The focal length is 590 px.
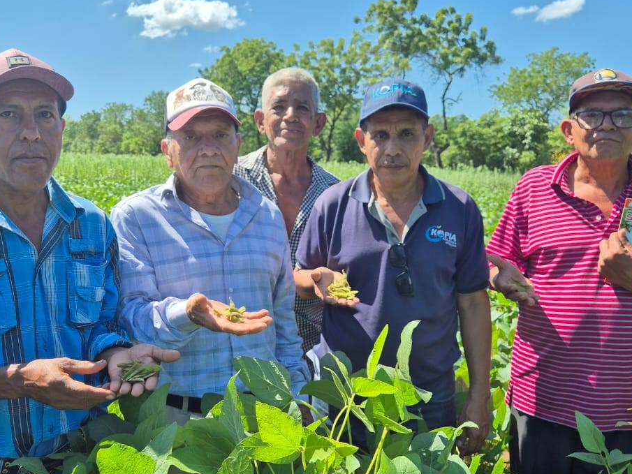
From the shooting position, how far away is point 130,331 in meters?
1.77

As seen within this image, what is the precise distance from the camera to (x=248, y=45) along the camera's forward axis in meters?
51.2

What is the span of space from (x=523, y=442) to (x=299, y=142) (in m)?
1.72

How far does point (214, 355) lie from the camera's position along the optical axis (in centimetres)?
194

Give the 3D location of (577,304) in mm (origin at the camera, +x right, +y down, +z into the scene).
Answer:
(985, 253, 2274)

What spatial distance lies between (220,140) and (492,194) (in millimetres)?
17486

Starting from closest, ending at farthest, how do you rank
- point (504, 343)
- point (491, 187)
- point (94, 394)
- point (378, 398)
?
point (378, 398), point (94, 394), point (504, 343), point (491, 187)

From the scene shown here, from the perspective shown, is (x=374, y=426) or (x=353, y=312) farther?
(x=353, y=312)

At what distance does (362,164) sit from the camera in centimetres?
3327

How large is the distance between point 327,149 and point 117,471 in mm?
44118

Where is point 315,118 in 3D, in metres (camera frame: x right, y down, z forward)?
(-0.01, -0.64, 3.13)

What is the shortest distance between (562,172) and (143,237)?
1670 mm

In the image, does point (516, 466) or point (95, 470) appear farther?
point (516, 466)

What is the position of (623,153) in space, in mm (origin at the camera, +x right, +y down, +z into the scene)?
(1159, -317, 2270)

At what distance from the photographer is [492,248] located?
2.53m

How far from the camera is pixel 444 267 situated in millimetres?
2159

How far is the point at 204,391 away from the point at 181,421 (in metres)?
0.12

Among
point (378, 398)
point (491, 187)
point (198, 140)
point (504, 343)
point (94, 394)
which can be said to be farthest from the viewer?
point (491, 187)

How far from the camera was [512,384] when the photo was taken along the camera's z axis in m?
2.57

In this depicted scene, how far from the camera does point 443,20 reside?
43220 millimetres

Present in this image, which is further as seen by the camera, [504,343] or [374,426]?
[504,343]

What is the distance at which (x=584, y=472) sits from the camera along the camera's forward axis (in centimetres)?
233

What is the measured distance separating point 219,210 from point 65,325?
70cm
